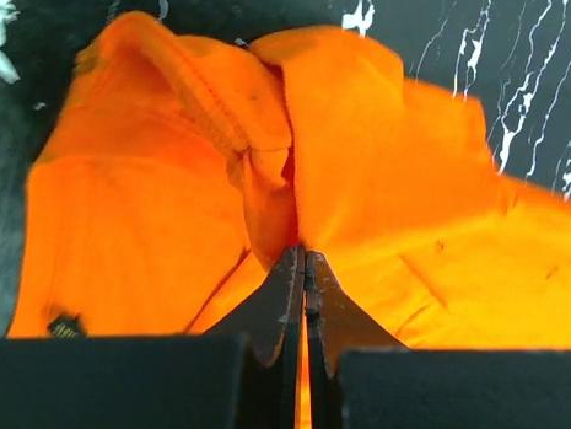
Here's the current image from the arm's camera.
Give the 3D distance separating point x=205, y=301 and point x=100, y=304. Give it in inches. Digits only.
1.9
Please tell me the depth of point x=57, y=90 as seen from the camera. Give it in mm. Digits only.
177
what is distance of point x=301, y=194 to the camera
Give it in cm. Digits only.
17.0
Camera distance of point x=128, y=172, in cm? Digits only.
19.4
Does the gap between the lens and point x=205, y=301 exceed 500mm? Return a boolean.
false
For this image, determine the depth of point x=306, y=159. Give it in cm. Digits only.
17.5
